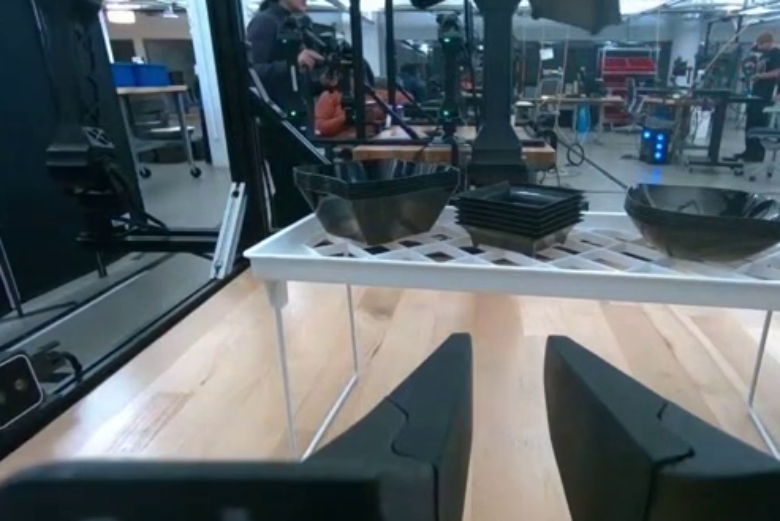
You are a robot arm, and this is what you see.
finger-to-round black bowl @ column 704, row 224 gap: 22.0 cm
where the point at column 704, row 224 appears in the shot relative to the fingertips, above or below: above
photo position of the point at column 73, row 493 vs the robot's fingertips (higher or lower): lower
